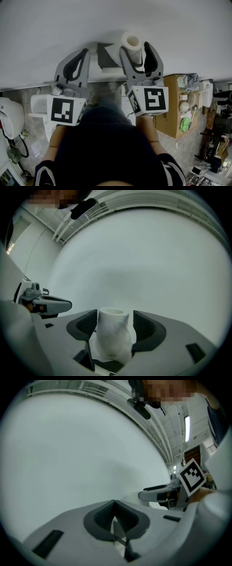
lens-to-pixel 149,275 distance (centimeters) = 15.3
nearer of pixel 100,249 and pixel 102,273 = pixel 102,273
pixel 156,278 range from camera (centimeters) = 14.4
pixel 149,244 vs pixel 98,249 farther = pixel 98,249
